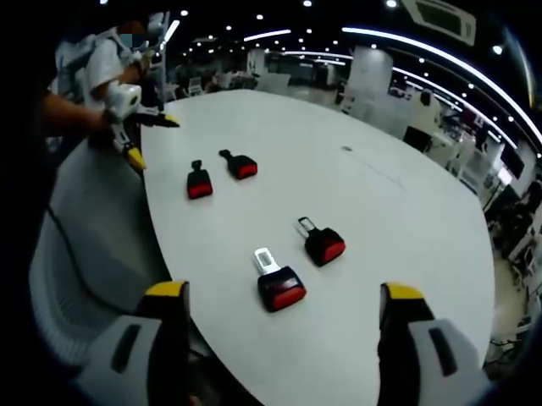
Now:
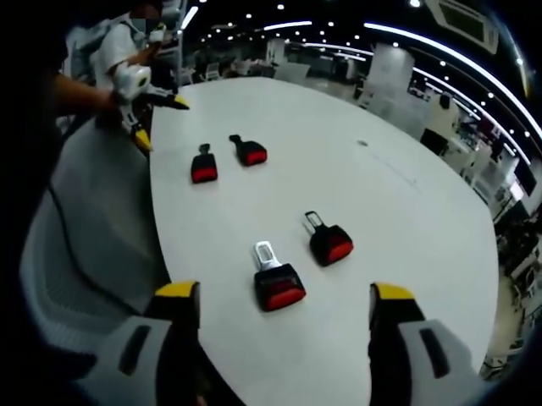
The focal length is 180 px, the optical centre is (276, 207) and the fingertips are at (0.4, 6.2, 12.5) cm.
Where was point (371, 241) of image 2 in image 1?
[362, 240]
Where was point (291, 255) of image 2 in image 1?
[289, 259]
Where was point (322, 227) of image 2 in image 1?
[315, 231]
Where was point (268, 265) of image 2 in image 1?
[269, 269]
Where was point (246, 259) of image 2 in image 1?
[247, 266]
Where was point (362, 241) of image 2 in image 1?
[354, 240]
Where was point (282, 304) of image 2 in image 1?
[285, 303]
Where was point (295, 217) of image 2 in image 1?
[289, 223]
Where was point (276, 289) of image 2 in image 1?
[279, 290]
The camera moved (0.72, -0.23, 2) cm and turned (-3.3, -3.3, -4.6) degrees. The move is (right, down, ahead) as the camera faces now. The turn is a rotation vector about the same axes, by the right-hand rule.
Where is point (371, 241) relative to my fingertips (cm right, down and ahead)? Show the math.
Match in image 1: (362, 240)
Lens distortion: too large to triangulate
Depth by eye ~ 26.6 cm
Right of the camera ~ 15.9 cm
Down from the camera ~ 5.7 cm
Offset = (right, down, depth) - fingertips = (15.9, 5.7, 26.6) - (0.4, 6.2, 12.5) = (15.5, -0.5, 14.1) cm
Would closing now pinch that exact spot? no
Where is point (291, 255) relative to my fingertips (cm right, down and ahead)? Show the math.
Match in image 1: (289, 259)
Lens distortion: small
Corrected for the turn = (289, 259) rotated by (3.3, 3.3, 4.6) degrees = (295, 249)
Shift in y = 249 - 255 = -6 px, too small to triangulate
Depth by eye ~ 23.8 cm
Right of the camera ~ 2.1 cm
Down from the camera ~ 6.6 cm
Offset = (right, down, depth) - fingertips = (2.1, 6.6, 23.8) - (0.4, 6.2, 12.5) = (1.7, 0.4, 11.3) cm
Would closing now pinch that exact spot? no
